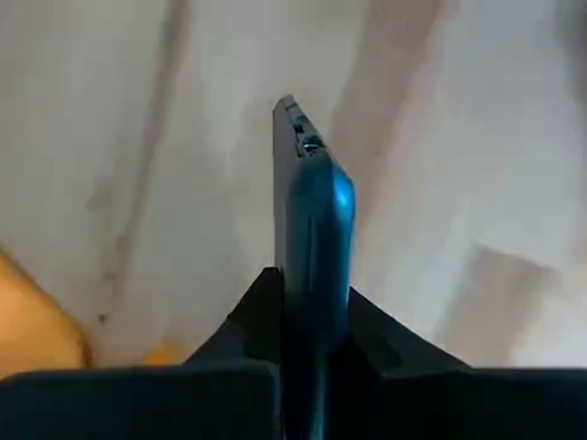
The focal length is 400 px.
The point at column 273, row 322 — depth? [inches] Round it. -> It's about 3 inches away.
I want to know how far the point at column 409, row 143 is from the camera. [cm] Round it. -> Roughly 18 centimetres from the viewpoint.
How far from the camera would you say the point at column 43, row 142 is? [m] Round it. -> Around 0.18 metres.
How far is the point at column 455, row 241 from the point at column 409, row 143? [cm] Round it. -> Around 5 centimetres.
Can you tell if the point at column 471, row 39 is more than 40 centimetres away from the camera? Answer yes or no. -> no
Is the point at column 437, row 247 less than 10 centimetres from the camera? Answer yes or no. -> no
